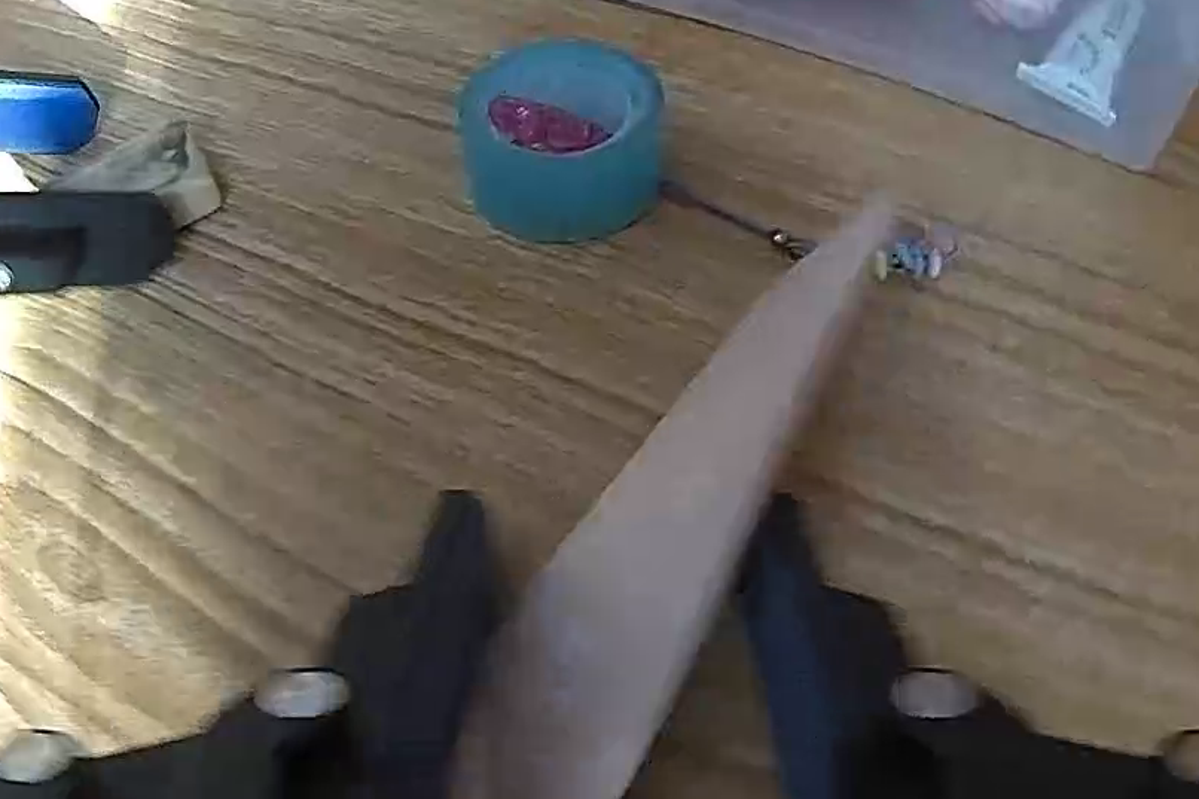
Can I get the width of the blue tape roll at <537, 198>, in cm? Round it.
Something like 4 cm.
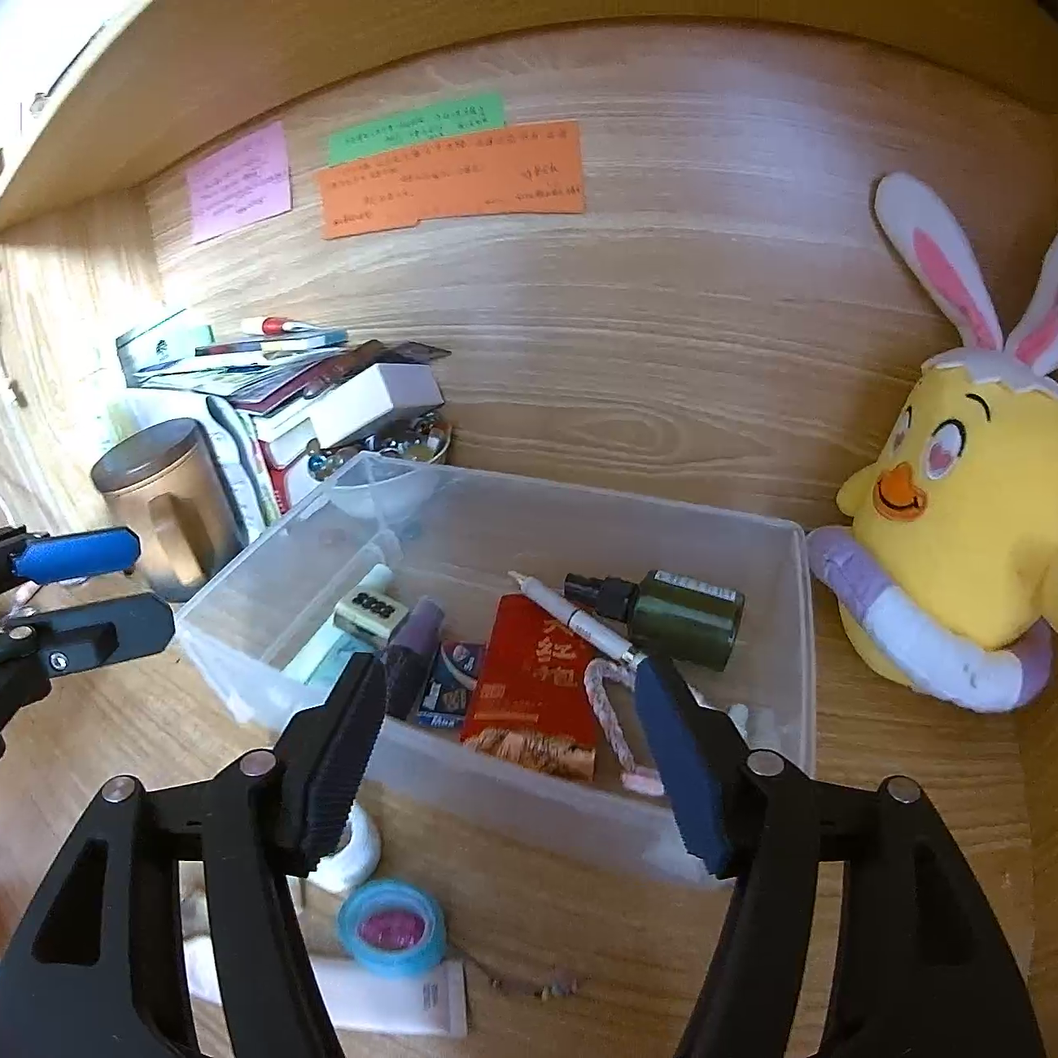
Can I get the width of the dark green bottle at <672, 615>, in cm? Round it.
Something like 4 cm.
